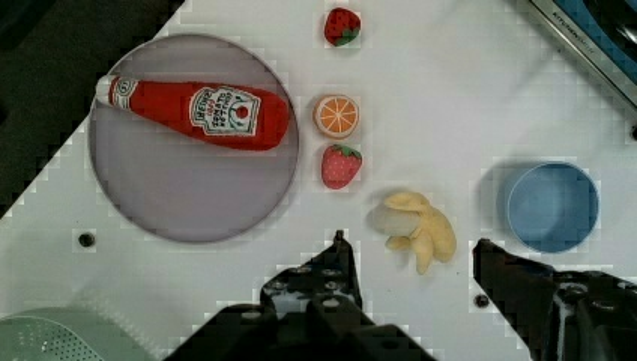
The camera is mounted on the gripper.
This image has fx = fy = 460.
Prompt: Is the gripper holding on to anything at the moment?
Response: No, its black fingers are apart and don't appear to be holding anything.

Prompt: Okay, the point at x=250, y=103 versus the point at x=386, y=316: which one's closer to the camera?
Response: the point at x=250, y=103

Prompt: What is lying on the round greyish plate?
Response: A red ketchup bottle

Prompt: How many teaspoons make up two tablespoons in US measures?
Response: Six teaspoons

Prompt: How far is the pale yellow banana at x=416, y=229 to the point at x=38, y=107? Answer in centimeters.
Response: 123.1 cm

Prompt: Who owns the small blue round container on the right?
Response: I can't tell from the photo who owns it.

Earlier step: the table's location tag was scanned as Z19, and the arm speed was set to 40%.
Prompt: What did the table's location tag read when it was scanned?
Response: The table's location tag read Z19.

